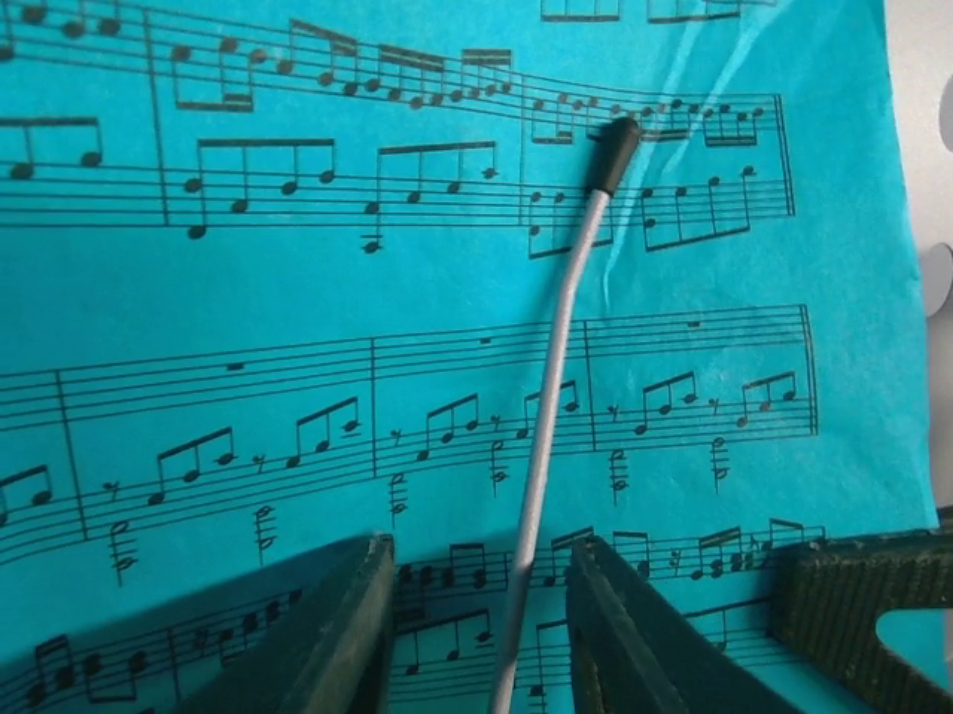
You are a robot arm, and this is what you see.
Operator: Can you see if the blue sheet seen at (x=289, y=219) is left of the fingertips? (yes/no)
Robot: Yes
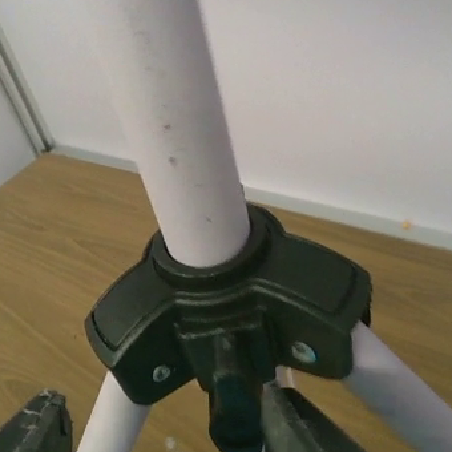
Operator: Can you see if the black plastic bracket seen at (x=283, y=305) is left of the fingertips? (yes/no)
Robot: No
